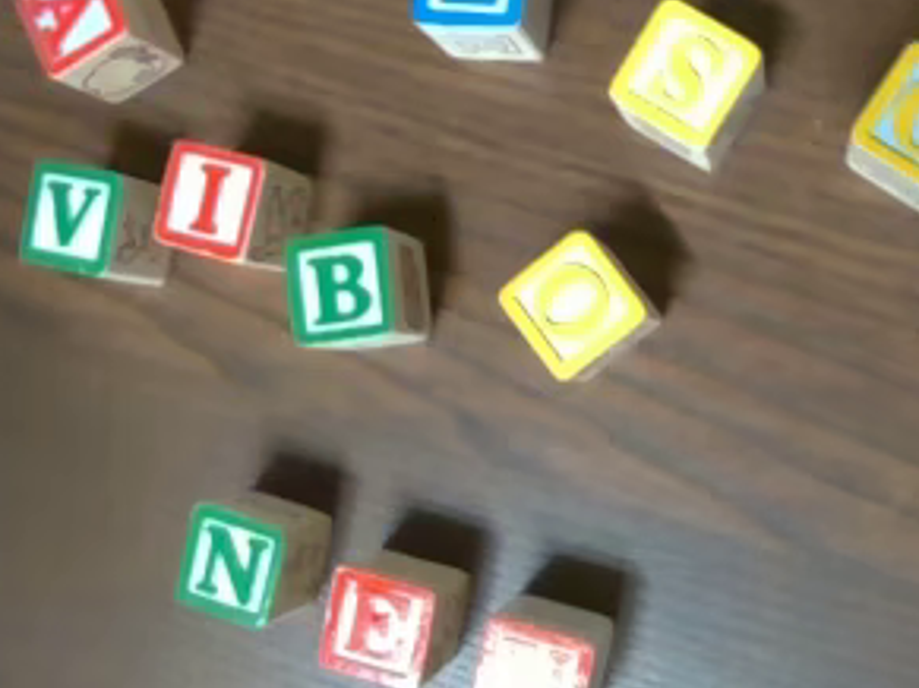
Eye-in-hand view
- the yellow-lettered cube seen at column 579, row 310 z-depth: 268 millimeters.
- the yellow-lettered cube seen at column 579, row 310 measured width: 31 millimeters.
